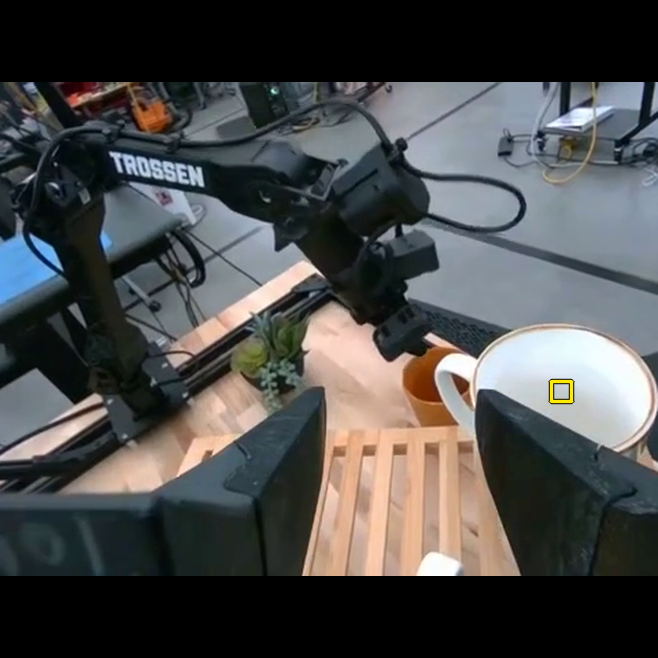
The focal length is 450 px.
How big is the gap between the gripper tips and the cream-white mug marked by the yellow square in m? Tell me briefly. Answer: The cream-white mug marked by the yellow square is 0.164 m away.
